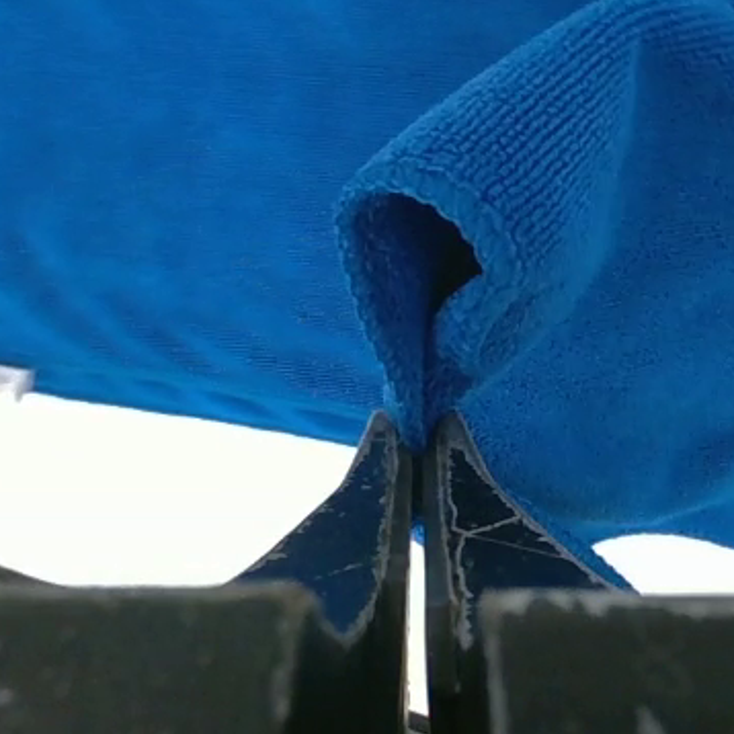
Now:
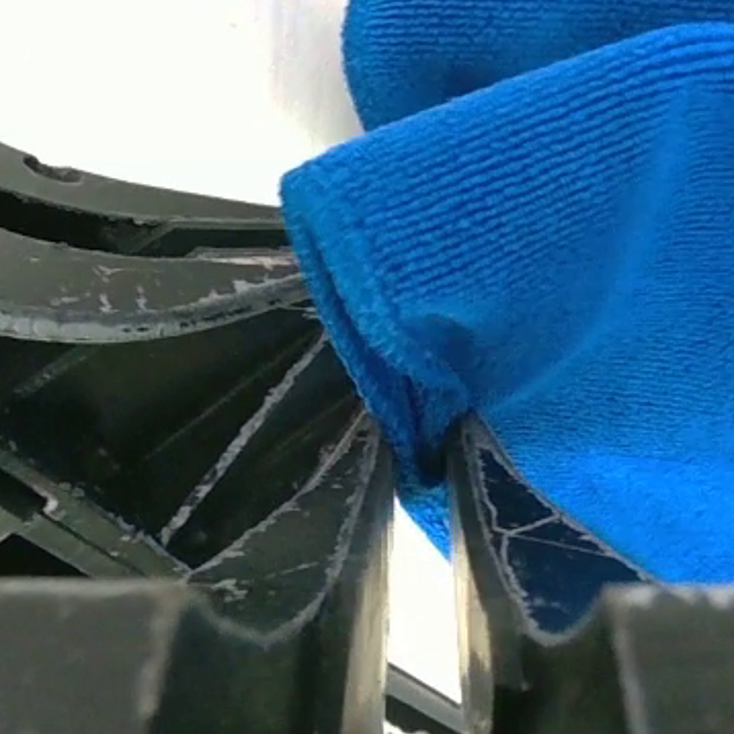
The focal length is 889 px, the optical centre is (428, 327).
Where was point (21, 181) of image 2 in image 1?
out of view
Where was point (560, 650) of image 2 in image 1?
on the gripper
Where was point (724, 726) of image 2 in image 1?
on the gripper
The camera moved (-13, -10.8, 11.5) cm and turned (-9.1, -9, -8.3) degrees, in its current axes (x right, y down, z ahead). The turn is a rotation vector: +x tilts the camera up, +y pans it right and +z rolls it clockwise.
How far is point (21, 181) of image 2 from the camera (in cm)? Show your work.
Match in image 1: out of view, so can't triangulate
Depth ≈ 12.9 cm
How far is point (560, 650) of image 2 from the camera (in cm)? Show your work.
Match in image 1: it moves with the camera, so can't triangulate
Depth ≈ 4.3 cm
